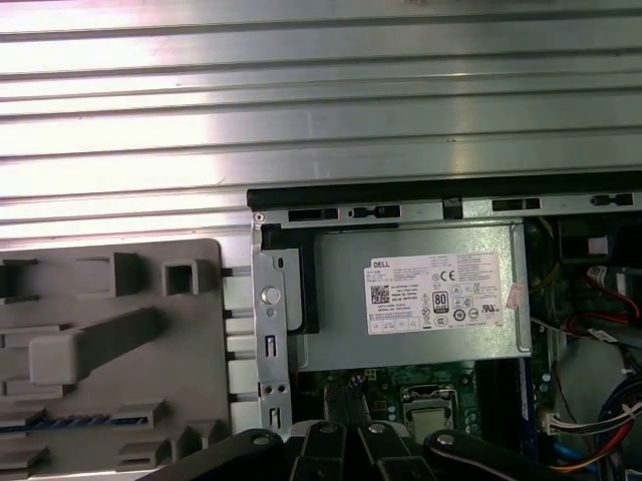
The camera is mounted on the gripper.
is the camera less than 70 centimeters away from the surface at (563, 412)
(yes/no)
Yes.
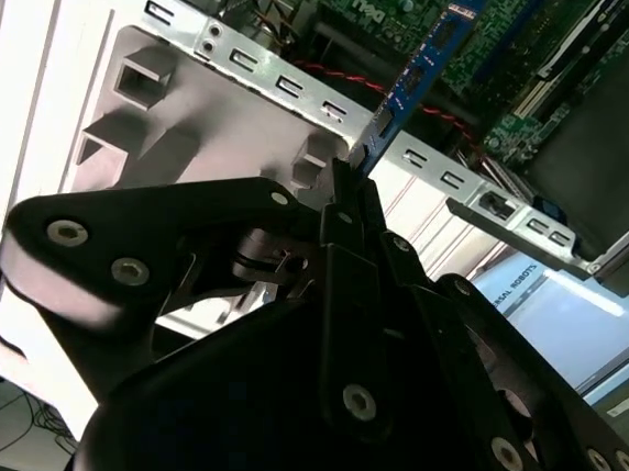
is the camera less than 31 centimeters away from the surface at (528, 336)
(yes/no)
No.
